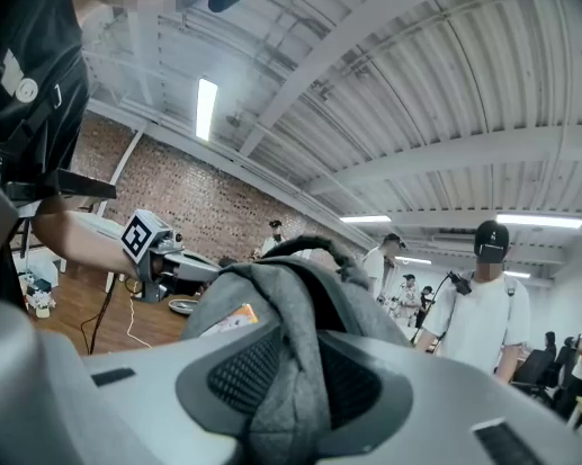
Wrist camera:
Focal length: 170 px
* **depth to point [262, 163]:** 372.3 cm.
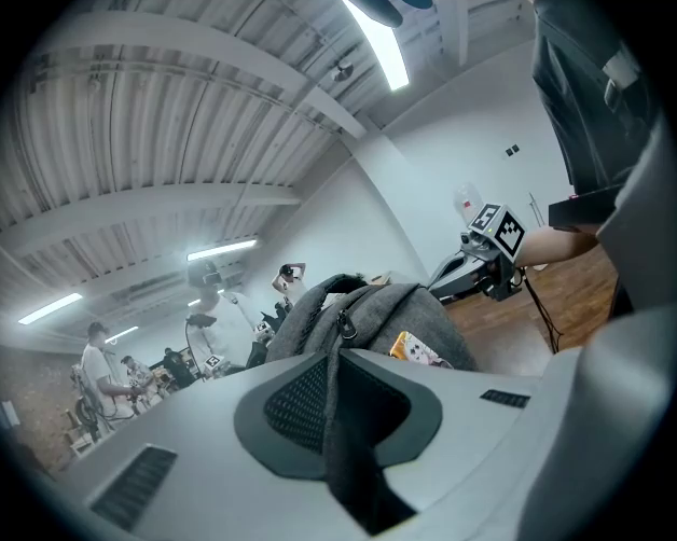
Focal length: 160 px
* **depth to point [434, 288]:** 25.1 cm.
